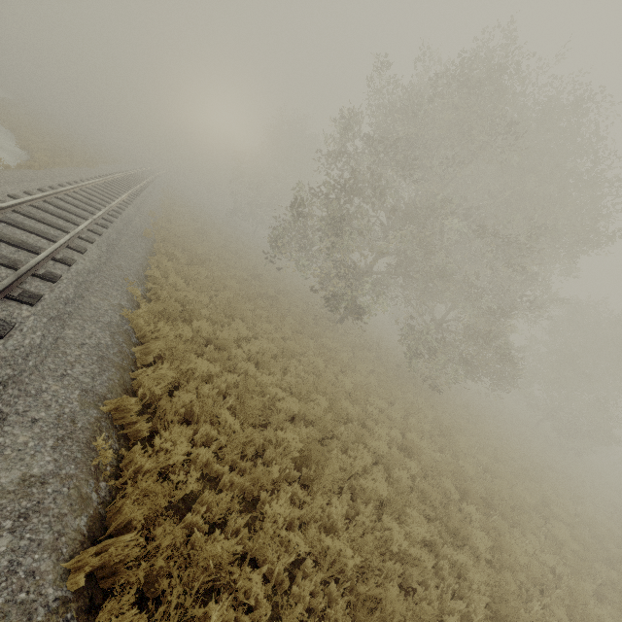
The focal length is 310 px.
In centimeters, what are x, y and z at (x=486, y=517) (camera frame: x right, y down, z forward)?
(489, 576, 867)

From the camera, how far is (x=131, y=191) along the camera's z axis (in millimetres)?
21547

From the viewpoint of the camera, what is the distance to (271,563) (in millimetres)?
4297

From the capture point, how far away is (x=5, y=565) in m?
2.66

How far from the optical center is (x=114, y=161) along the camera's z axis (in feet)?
109

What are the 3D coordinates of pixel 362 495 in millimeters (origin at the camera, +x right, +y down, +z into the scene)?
(1060, 3826, 6461)

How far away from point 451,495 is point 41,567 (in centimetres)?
915

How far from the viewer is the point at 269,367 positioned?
9.34 meters

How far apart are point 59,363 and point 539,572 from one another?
10476 millimetres

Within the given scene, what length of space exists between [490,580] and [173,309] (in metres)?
9.68

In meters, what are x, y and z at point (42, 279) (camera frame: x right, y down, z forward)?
(-5.58, -0.66, 6.46)

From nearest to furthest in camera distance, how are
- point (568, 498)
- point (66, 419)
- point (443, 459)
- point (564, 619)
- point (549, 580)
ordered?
1. point (66, 419)
2. point (564, 619)
3. point (549, 580)
4. point (443, 459)
5. point (568, 498)

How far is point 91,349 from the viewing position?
5.63 meters

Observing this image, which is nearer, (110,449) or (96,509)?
(96,509)

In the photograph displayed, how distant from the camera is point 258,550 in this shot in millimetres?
4371

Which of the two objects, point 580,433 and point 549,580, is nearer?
point 549,580

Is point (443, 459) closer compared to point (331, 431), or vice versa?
point (331, 431)

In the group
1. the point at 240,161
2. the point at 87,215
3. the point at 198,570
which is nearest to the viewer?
the point at 198,570

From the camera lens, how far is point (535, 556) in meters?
8.18

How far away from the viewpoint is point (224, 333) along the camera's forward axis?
944 centimetres

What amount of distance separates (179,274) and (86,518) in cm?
1060
